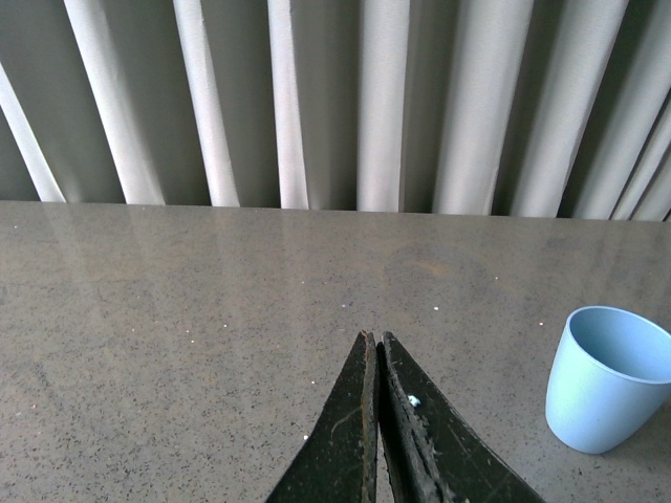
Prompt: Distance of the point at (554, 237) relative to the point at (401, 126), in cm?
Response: 29.5 cm

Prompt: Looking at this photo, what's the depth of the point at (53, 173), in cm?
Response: 68.9 cm

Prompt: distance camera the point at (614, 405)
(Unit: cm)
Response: 28.8 cm

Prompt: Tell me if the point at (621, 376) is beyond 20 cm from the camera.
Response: yes

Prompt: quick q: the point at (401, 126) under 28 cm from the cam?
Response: no

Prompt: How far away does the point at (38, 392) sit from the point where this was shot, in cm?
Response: 38.7 cm

